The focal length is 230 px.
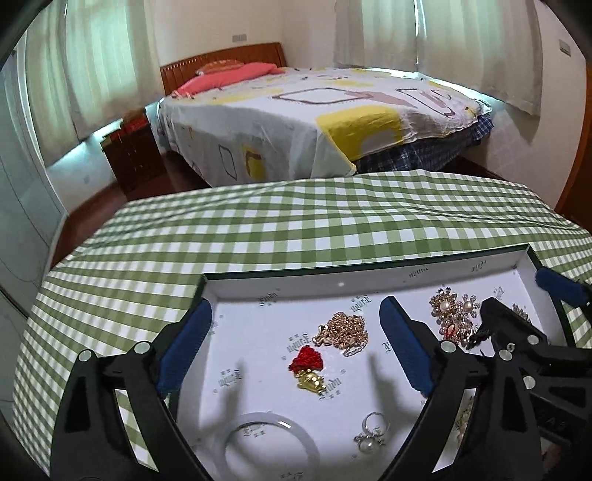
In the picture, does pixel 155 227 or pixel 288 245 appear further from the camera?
pixel 155 227

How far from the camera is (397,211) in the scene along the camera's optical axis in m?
0.24

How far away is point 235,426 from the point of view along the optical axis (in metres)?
0.11

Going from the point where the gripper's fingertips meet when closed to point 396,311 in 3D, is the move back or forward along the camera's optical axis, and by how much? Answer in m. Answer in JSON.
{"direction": "back", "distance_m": 0.038}

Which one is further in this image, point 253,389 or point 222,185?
point 222,185

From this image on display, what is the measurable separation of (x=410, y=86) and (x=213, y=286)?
109.8 centimetres

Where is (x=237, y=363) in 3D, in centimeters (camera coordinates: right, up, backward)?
(-4.3, -9.1, -14.5)

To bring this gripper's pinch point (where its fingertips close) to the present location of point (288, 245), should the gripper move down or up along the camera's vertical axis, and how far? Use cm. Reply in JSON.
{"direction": "up", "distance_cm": 2.8}

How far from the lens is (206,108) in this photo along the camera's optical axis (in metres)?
0.64

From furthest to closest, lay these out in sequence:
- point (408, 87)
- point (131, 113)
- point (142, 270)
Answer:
1. point (131, 113)
2. point (408, 87)
3. point (142, 270)

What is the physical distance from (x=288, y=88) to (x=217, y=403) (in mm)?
781

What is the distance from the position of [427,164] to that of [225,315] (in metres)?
0.67

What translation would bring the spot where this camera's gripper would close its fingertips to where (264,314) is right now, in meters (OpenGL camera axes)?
(-0.025, -0.025, -0.043)

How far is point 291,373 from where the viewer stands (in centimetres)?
13.7

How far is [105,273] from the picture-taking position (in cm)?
22.3

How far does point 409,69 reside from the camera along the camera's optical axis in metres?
1.08

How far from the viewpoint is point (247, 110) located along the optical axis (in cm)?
43.8

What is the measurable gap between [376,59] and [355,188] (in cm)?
159.6

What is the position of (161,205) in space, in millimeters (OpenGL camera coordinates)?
(-245, 61, -360)

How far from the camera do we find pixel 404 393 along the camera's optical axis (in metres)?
0.12

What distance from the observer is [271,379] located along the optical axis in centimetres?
13.5

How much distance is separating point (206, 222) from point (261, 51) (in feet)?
8.24

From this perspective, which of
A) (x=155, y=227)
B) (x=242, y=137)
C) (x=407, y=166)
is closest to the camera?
(x=155, y=227)

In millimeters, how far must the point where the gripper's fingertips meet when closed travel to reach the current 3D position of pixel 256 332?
57

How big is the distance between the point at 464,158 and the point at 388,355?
1648 mm

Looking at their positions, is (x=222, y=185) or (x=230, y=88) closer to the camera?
(x=222, y=185)

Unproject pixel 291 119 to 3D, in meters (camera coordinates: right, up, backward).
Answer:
(-0.008, 0.201, -0.346)
